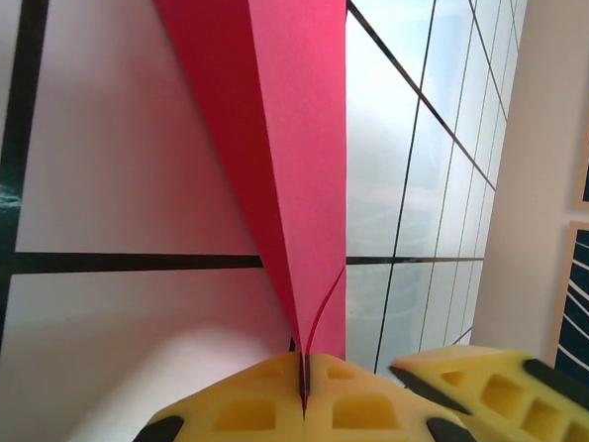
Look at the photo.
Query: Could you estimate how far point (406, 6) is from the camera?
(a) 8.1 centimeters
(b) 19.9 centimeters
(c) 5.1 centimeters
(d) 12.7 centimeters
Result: (b)
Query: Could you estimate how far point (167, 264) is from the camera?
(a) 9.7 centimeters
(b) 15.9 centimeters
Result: (a)
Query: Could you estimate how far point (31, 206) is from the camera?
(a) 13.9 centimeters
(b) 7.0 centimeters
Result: (b)
